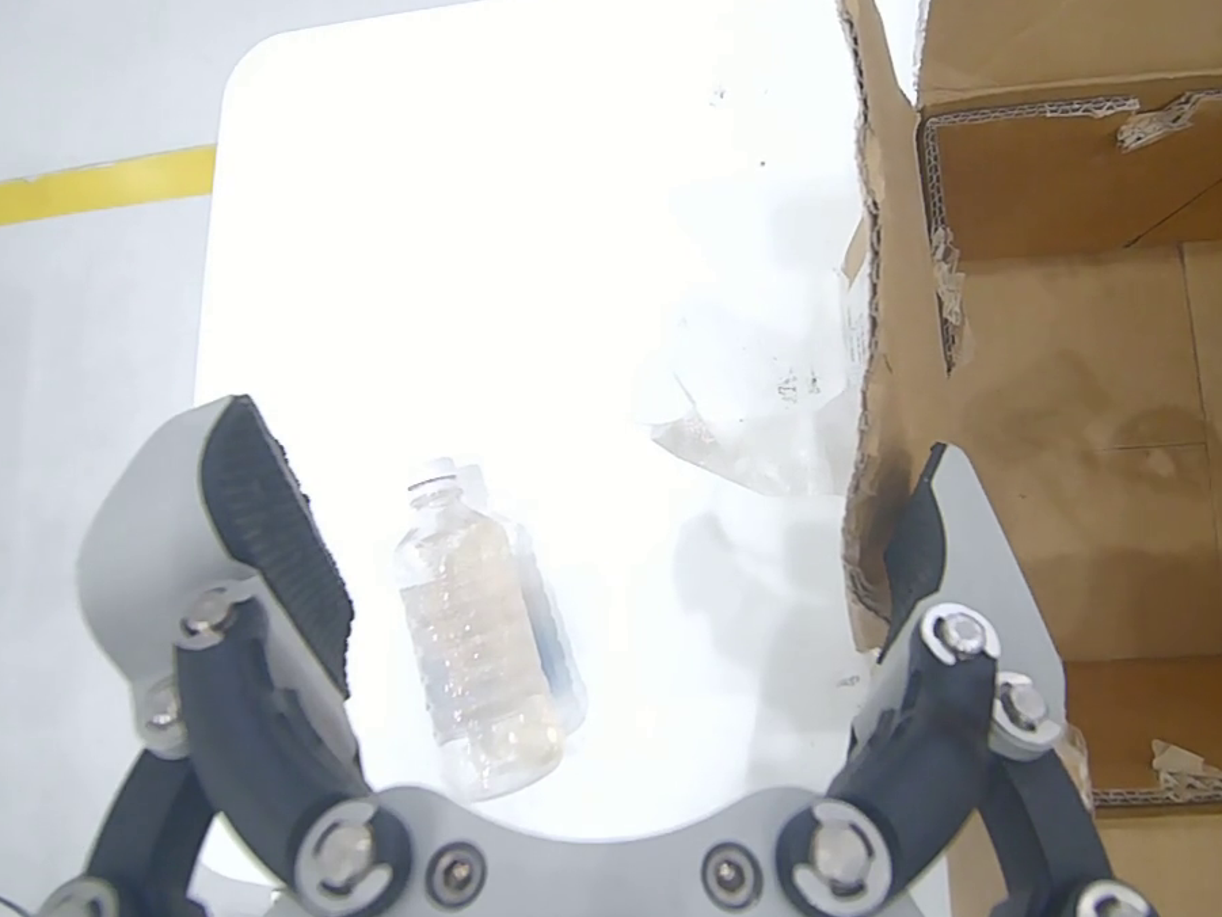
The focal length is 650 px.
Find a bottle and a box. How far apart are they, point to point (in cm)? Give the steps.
Bottle: pixel (495, 718), depth ≈ 36.3 cm
Box: pixel (1200, 141), depth ≈ 23.7 cm
Difference in the image plane ≈ 40.5 cm
Depth difference = 36.3 - 23.7 = 12.6 cm
Distance = sqrt(difference in the image plane^2 + depth difference^2) = sqrt(40.5^2 + 12.6^2) = 42.4 cm
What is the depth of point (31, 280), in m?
1.271
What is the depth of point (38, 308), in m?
1.260
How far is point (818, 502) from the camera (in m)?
0.368
